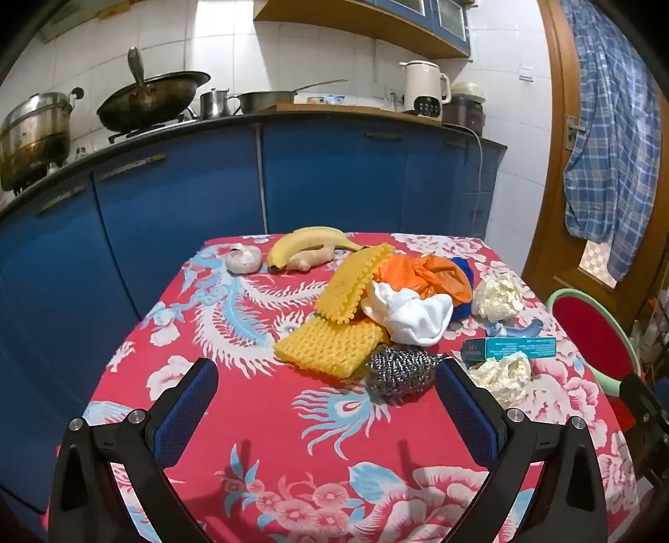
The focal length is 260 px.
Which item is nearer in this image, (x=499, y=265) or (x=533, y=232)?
(x=499, y=265)

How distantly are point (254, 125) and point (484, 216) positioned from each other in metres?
1.235

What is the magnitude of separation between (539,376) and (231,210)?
0.629 meters

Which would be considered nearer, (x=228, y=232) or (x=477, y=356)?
(x=477, y=356)

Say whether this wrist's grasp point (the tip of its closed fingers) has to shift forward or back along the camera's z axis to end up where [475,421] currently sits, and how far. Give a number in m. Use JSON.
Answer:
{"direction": "back", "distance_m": 0.063}

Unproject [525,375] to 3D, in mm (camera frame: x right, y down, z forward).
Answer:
(161, 73, 156)

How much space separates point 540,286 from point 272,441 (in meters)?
1.498

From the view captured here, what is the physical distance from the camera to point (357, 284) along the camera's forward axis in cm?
22.5

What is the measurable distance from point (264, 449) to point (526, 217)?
4.842 ft

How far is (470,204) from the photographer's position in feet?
3.444

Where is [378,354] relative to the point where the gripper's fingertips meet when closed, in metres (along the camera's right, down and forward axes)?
(0.038, 0.018, 0.058)

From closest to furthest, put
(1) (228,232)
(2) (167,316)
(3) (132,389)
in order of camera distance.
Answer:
1. (3) (132,389)
2. (2) (167,316)
3. (1) (228,232)

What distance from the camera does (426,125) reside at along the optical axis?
2.289 feet

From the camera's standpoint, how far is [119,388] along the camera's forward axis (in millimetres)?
181

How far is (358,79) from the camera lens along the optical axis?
974mm

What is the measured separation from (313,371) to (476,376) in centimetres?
13.7

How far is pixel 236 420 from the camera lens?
0.574 ft

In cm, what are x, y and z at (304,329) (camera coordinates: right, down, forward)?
(-2.3, 4.1, 23.9)

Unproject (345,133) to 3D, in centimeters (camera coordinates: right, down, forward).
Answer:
(4.6, -39.6, 58.9)

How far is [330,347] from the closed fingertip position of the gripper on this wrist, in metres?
0.080

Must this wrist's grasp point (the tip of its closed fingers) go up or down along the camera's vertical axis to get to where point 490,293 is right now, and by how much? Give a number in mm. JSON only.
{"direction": "up", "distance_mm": 25}

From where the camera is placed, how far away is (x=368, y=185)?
2.330ft

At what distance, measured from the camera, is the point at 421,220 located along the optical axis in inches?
35.82

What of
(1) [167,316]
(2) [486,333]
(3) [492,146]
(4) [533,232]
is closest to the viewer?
(2) [486,333]

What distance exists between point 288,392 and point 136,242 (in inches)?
19.69

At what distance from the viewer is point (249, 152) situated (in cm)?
50.1

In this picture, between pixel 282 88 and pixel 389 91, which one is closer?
pixel 282 88
